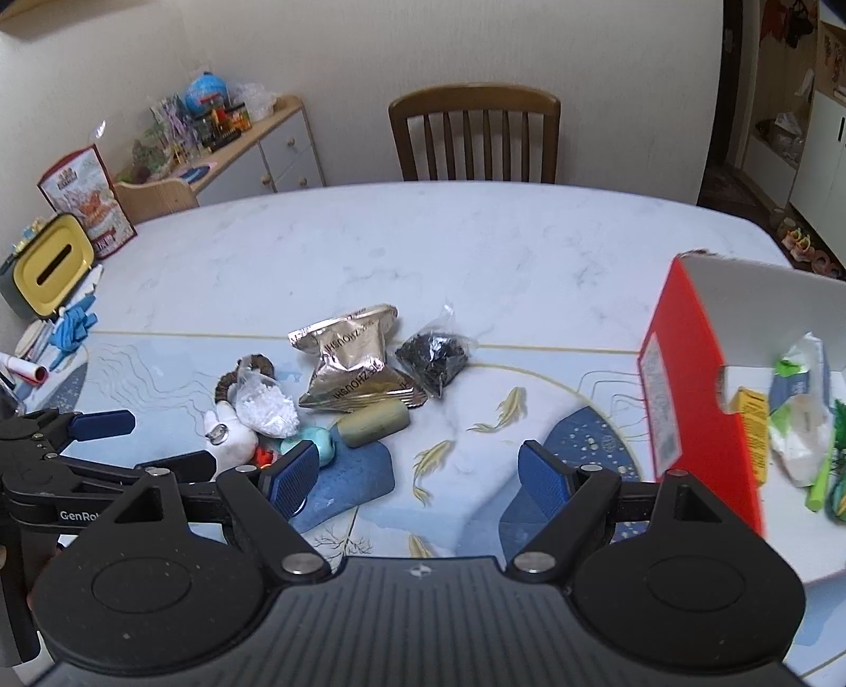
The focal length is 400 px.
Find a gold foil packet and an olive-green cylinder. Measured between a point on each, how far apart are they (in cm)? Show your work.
Gold foil packet: pixel (353, 375), depth ≈ 27.2 cm
Olive-green cylinder: pixel (383, 418), depth ≈ 26.3 cm
Difference in the image plane ≈ 3.6 cm
Depth difference = 27.2 - 26.3 = 0.9 cm
Distance = √(difference in the image plane² + depth difference²) = √(3.6² + 0.9²) = 3.7 cm
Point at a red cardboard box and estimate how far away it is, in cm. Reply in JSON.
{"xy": [727, 318], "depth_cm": 23.0}
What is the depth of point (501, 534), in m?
0.221
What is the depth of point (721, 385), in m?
0.153
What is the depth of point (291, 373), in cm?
32.2
